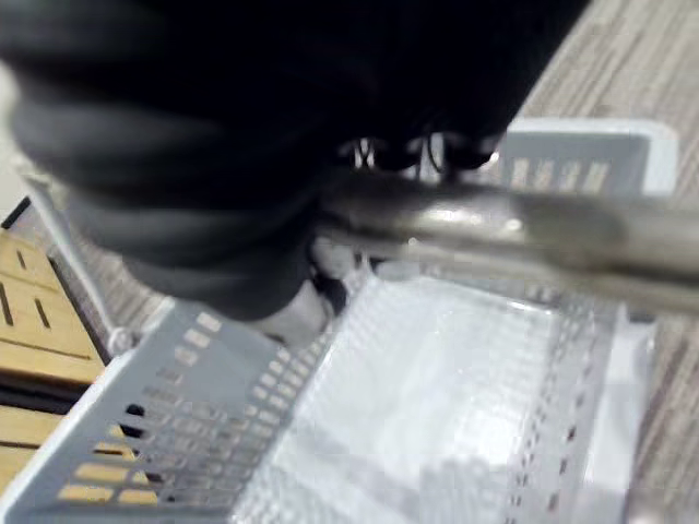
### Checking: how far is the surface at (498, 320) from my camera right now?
0.327 meters

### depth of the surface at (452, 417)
0.304 meters

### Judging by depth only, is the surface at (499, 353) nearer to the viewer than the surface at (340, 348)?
yep

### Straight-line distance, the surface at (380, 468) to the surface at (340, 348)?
0.122 meters

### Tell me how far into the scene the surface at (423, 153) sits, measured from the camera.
0.106 meters

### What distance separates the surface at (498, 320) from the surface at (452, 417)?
0.104 meters

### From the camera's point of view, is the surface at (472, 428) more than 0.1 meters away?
yep

